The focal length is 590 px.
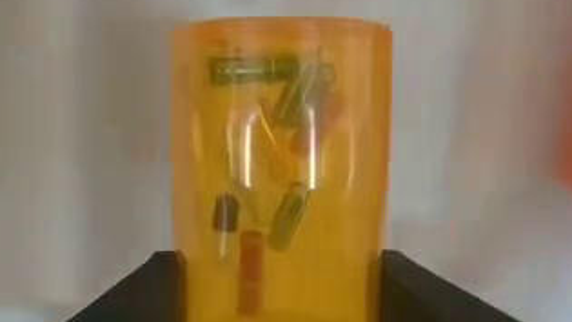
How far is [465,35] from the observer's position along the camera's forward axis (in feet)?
0.69

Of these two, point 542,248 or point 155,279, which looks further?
point 542,248

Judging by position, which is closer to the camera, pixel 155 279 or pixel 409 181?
pixel 155 279

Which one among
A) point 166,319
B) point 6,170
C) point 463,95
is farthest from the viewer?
point 463,95

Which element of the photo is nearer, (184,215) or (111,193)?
(184,215)

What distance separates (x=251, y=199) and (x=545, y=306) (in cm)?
20.7

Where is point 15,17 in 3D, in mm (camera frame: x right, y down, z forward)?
(-77, -41, 162)

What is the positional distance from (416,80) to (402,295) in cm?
13.2

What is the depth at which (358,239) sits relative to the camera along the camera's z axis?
9.8cm

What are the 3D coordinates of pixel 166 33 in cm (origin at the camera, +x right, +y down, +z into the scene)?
(-3.7, -3.8, 17.7)

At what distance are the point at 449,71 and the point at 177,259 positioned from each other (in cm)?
14.4

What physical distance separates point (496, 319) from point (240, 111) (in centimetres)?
4.6

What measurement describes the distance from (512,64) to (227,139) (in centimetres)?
15.8

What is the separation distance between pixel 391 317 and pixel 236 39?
0.05m

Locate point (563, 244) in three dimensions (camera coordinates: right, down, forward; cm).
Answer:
(11.1, 3.4, 25.1)

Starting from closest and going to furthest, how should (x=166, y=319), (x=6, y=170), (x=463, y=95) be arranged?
(x=166, y=319) → (x=6, y=170) → (x=463, y=95)

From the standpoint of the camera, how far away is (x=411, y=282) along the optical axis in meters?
0.09

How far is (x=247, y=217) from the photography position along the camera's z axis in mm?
94

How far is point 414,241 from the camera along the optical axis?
227 mm

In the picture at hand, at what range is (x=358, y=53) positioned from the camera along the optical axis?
97 millimetres

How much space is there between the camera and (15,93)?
167mm

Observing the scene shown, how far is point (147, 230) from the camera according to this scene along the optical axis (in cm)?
19.1

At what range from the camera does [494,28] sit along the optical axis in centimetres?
21.4
